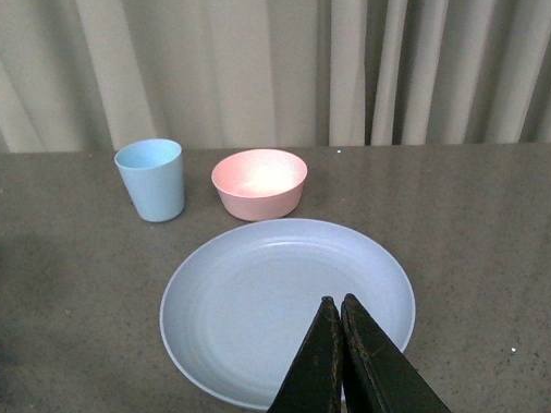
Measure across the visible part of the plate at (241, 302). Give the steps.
Actual size ≈ 22.2 cm
Edges: (169, 353), (393, 257)
Apparent size = √((393 − 169)² + (353 − 257)²) = 244 px
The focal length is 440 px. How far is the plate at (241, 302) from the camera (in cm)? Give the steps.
Distance = focal length × actual size ÷ apparent size = 440 × 22.2 ÷ 244 = 40.0 cm
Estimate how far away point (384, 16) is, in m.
0.60
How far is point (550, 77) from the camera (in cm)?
66.5
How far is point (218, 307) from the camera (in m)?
0.41
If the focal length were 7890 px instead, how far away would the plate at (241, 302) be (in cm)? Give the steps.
Distance = focal length × actual size ÷ apparent size = 7890 × 22.2 ÷ 244 = 717.9 cm
